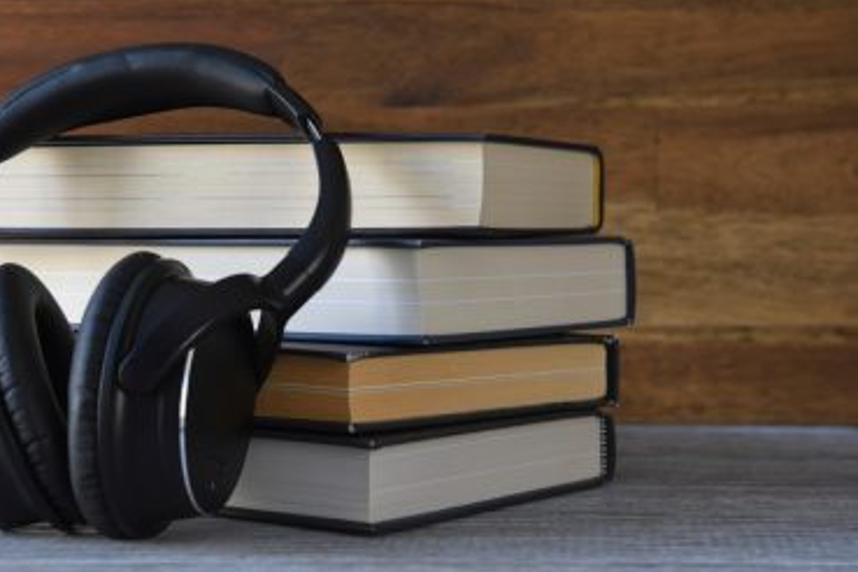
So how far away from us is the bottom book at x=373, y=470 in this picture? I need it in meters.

0.973 meters.

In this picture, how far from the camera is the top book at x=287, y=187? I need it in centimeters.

103.5 centimeters.

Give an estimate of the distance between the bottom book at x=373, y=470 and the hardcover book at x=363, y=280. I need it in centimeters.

7.6 centimeters.

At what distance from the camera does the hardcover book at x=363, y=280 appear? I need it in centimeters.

100.4 centimeters.

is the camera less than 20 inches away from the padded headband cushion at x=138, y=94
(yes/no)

No.

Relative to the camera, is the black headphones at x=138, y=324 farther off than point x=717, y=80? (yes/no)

No.

